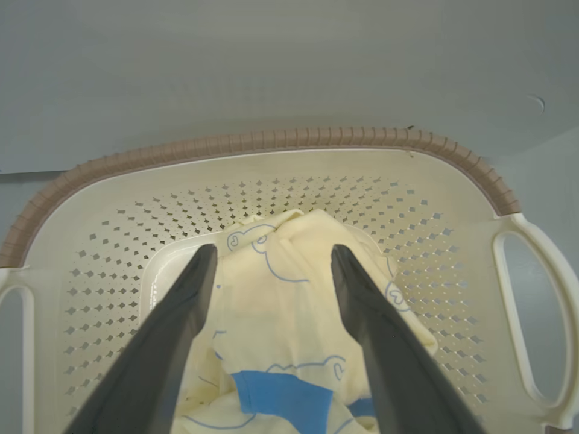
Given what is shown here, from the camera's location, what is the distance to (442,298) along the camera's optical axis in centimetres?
19.6

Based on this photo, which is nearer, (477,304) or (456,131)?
(477,304)

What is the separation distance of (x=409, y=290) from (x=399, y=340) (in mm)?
162

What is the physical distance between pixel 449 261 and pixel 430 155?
0.225 ft

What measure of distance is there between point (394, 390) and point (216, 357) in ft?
0.47

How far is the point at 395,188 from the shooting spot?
0.20 metres

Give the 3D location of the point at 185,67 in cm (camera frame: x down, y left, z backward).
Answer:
(-7.6, 5.3, -14.6)

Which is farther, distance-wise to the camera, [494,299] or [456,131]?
[456,131]

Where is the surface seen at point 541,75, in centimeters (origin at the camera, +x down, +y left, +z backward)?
(-8.5, -15.1, -17.8)

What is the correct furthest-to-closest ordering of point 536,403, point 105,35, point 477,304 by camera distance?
point 477,304, point 536,403, point 105,35

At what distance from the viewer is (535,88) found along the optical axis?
193 millimetres

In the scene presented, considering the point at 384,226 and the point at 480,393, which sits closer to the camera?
the point at 480,393

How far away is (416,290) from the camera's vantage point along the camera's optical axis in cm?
21.4

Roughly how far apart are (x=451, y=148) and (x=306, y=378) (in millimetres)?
146

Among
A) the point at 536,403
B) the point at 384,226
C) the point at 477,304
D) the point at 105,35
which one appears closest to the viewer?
the point at 105,35

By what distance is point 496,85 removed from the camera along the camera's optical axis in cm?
18.5

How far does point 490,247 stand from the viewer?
16.6 centimetres

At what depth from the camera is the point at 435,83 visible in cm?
17.6

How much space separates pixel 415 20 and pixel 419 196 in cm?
9.9

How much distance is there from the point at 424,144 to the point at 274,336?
0.14 meters

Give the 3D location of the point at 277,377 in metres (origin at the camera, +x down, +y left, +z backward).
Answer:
(0.088, 0.007, -0.163)

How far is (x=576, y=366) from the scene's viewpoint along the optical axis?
0.422 feet

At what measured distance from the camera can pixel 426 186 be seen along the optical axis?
184 mm
